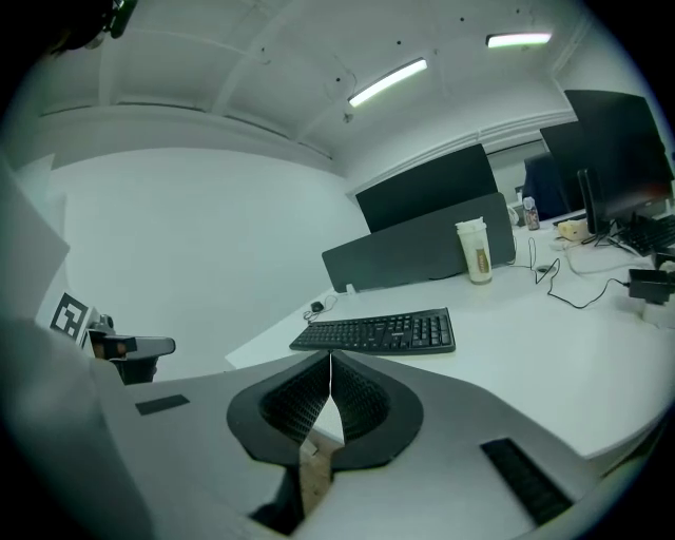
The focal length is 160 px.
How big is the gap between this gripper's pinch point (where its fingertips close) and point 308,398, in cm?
3.7

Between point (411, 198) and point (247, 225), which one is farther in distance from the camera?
point (247, 225)

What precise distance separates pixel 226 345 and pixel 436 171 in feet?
5.464

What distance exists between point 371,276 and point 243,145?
2.245 m

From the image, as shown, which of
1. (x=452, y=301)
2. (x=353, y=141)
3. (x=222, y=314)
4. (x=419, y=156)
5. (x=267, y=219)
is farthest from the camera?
(x=353, y=141)

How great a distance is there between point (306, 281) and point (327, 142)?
314.4cm

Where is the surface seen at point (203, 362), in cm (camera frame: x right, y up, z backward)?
(-94.7, -65.5, -85.1)

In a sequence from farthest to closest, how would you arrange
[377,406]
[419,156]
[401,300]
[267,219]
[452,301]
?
[419,156]
[267,219]
[401,300]
[452,301]
[377,406]

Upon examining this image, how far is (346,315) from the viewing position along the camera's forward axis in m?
0.594

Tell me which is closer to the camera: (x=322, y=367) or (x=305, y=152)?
(x=322, y=367)

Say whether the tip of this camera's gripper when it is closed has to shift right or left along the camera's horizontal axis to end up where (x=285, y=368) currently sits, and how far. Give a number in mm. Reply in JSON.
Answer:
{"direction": "left", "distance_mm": 21}

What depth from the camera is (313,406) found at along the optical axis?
0.083m

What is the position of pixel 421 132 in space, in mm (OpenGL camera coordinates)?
(1578, 2557, -2200)

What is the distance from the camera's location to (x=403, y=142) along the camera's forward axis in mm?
2454

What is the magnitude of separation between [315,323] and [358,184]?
3.483m

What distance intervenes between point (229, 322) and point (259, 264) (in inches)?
22.79

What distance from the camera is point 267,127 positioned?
6.463 feet

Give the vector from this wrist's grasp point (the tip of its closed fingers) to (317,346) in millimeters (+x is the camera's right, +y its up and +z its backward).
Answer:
(-43, -157, -309)

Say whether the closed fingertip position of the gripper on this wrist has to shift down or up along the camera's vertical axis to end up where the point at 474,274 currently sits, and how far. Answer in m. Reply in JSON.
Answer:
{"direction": "up", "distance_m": 0.040}

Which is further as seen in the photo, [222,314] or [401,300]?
[222,314]

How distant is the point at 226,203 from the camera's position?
125.7 centimetres

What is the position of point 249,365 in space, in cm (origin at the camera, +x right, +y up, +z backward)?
(-28.3, -31.1, -44.1)

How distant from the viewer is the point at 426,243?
551mm

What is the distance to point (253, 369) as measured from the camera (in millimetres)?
73

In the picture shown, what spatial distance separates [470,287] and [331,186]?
9.901 ft

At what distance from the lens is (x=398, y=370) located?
0.073 metres

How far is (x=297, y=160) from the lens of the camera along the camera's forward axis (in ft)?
7.566
